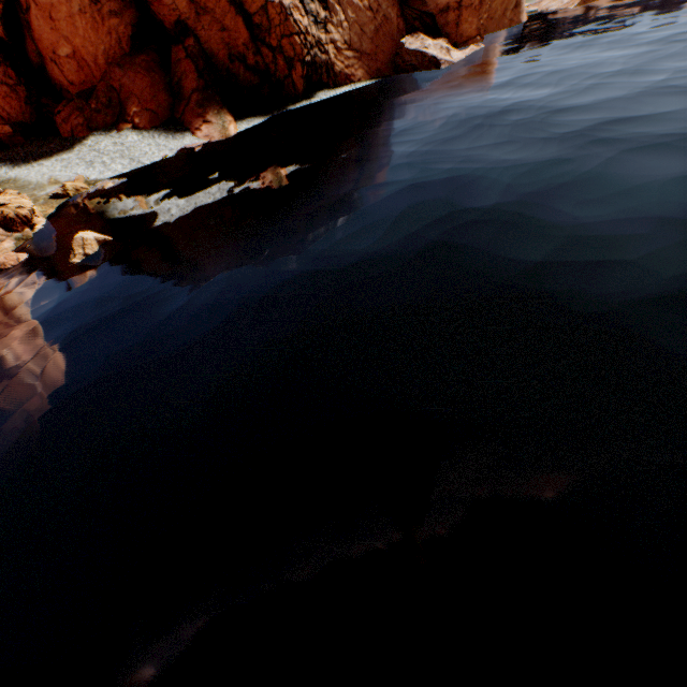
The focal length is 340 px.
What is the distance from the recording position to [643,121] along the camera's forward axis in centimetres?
1617

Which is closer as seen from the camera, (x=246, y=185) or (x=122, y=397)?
(x=122, y=397)

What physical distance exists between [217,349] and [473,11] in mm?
51142

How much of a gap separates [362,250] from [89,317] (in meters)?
10.8

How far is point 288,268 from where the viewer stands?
12898 mm

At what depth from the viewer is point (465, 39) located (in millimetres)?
40594

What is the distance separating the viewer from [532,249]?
1096 cm

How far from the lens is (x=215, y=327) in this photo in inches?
444

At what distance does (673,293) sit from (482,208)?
685 centimetres

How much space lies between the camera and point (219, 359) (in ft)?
33.3

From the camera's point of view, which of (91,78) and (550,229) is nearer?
(550,229)

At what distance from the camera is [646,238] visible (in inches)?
405

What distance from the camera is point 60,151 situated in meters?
32.5

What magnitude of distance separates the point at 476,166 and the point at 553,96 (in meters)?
11.1

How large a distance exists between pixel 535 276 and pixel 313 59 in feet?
122

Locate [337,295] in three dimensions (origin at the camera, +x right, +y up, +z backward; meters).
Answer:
(-0.19, 1.55, -11.16)

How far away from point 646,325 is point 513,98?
857 inches

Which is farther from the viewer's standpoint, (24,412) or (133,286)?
(133,286)

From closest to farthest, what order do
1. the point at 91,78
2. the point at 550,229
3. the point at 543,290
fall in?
the point at 543,290, the point at 550,229, the point at 91,78

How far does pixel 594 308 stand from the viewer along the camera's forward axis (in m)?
8.76

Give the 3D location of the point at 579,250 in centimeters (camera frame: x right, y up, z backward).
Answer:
(720, 284, -1049)

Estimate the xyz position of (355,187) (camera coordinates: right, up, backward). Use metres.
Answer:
(0.62, 7.86, -17.28)

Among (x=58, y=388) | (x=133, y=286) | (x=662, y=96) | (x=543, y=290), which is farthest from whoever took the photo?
(x=662, y=96)
